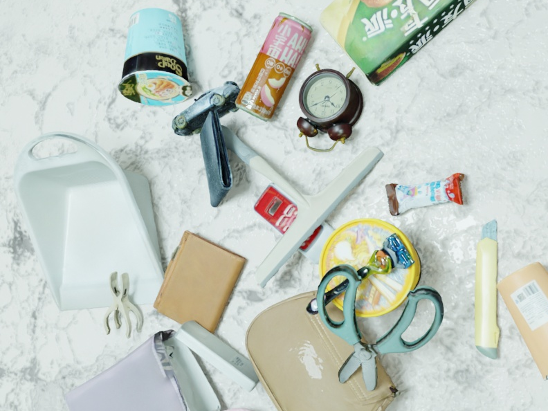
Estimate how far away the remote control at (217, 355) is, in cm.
89.4
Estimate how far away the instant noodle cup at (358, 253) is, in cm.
80.3
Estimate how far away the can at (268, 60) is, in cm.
91.1
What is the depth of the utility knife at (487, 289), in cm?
79.8
